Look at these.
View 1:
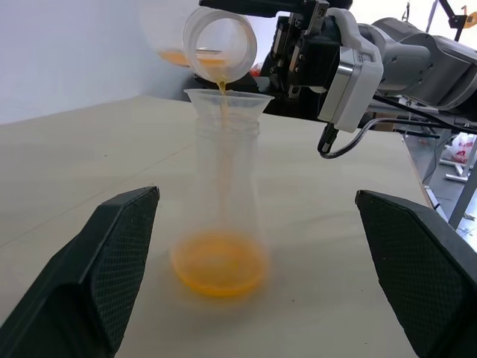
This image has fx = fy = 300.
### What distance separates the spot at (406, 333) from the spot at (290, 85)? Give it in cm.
Approx. 16.0cm

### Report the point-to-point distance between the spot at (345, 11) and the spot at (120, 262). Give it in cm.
Approx. 21.3cm

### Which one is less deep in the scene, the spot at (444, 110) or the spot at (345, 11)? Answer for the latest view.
The spot at (345, 11)

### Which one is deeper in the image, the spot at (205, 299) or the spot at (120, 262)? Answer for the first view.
The spot at (205, 299)

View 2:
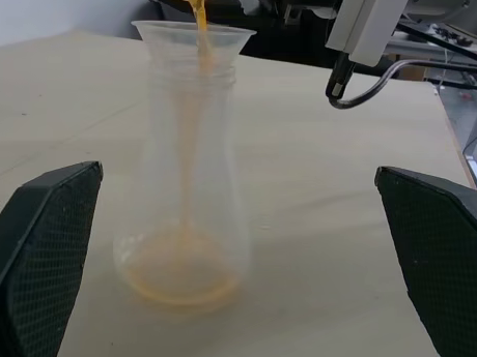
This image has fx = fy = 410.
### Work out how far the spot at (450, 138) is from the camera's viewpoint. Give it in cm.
Approx. 51.4cm

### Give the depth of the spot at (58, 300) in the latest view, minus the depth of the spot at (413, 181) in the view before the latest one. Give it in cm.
-40.2cm

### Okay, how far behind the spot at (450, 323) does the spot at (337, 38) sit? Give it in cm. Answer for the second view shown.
Approx. 12.2cm

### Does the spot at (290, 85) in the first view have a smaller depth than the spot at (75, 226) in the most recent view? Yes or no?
No

